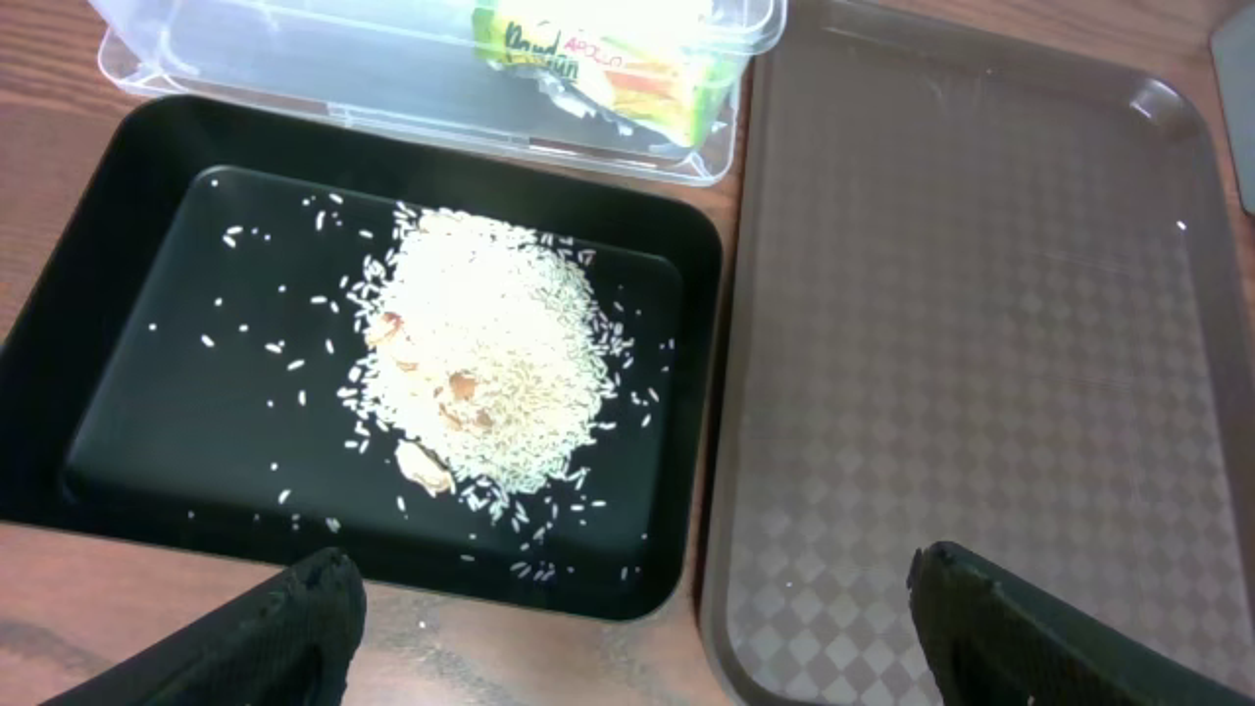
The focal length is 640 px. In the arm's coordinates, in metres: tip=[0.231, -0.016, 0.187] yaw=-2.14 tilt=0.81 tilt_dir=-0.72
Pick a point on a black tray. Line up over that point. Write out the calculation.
Black tray: pixel (146, 438)
Where the gripper would land: (557, 577)
Gap right in the image ≈ -0.179 m
Gap up in the image ≈ 0.053 m
Image right, in the arm's axes = (cos(yaw), sin(yaw)) = (cos(-2.14), sin(-2.14)) = (-0.539, -0.842)
Image up, in the arm's axes = (-sin(yaw), cos(yaw)) = (0.842, -0.539)
Move = gap right × image right + gap up × image up = -0.179 × (-0.539, -0.842) + 0.053 × (0.842, -0.539) = (0.141, 0.122) m
New position = tip + move = (0.231, -0.016) + (0.141, 0.122) = (0.372, 0.106) m
Distance to move = √(0.141² + 0.122²) = 0.186 m
Lined up before moving (within 0.02 m)? 0.186 ≥ 0.02, so no
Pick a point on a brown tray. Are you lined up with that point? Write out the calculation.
Brown tray: pixel (991, 401)
Where the gripper would land: (557, 577)
Gap right in the image ≈ 0.224 m
Gap up in the image ≈ 0.090 m
Image right, in the arm's axes = (cos(yaw), sin(yaw)) = (cos(-2.14), sin(-2.14)) = (-0.539, -0.842)
Image up, in the arm's axes = (-sin(yaw), cos(yaw)) = (0.842, -0.539)
Move = gap right × image right + gap up × image up = 0.224 × (-0.539, -0.842) + 0.090 × (0.842, -0.539) = (-0.045, -0.237) m
New position = tip + move = (0.231, -0.016) + (-0.045, -0.237) = (0.186, -0.253) m
Distance to move = √((-0.045)² + (-0.237)²) = 0.241 m
Lined up (within 0.02 m)? 0.241 ≥ 0.02, so no
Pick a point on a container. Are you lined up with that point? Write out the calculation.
Container: pixel (385, 67)
Where the gripper would land: (557, 577)
Gap right in the image ≈ -0.097 m
Gap up in the image ≈ 0.233 m
Image right, in the arm's axes = (cos(yaw), sin(yaw)) = (cos(-2.14), sin(-2.14)) = (-0.539, -0.842)
Image up, in the arm's axes = (-sin(yaw), cos(yaw)) = (0.842, -0.539)
Move = gap right × image right + gap up × image up = -0.097 × (-0.539, -0.842) + 0.233 × (0.842, -0.539) = (0.248, -0.044) m
New position = tip + move = (0.231, -0.016) + (0.248, -0.044) = (0.479, -0.060) m
Distance to move = √(0.248² + (-0.044)²) = 0.252 m
Lined up (within 0.02 m)? 0.252 ≥ 0.02, so no
